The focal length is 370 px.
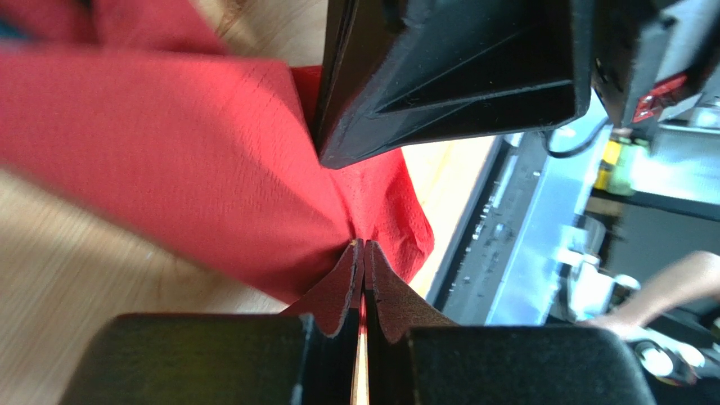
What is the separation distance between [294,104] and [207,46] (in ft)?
0.085

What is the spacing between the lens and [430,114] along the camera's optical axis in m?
0.106

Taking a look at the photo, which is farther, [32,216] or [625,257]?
[625,257]

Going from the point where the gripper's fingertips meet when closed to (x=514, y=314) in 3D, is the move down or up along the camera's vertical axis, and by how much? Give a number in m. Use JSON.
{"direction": "down", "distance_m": 0.125}

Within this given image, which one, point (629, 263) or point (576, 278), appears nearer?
point (576, 278)

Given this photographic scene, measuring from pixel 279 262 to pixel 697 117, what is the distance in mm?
4952

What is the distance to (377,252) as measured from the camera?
129mm

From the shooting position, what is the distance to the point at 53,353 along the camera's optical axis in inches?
3.31

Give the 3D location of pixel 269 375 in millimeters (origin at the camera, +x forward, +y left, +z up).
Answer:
(30, 8, -14)

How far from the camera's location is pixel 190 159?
0.284 ft

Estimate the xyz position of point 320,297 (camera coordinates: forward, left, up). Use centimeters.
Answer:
(8.9, 1.1, -2.2)

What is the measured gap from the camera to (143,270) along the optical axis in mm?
95

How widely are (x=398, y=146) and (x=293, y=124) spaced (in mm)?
34

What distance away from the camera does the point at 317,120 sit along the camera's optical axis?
11.1 centimetres

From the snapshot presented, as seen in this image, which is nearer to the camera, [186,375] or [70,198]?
[186,375]

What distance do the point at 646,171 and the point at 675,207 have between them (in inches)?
17.41

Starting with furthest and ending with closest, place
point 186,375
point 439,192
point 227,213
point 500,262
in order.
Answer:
point 500,262
point 439,192
point 227,213
point 186,375

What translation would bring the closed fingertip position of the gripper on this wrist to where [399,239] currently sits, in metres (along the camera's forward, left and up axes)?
(0.014, -0.016, 0.004)

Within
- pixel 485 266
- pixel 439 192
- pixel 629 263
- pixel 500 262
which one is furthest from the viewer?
pixel 629 263

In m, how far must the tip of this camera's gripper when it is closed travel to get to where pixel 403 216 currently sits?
0.027

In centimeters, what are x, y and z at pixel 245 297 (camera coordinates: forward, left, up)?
(12.5, 4.1, -3.1)

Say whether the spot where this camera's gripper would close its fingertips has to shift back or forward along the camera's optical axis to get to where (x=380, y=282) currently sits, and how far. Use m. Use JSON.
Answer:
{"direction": "back", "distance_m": 0.049}

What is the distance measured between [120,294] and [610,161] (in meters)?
4.302

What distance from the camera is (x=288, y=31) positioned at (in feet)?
0.368

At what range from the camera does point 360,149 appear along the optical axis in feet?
0.375

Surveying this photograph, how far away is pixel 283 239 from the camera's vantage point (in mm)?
114

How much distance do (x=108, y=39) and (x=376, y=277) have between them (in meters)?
0.083
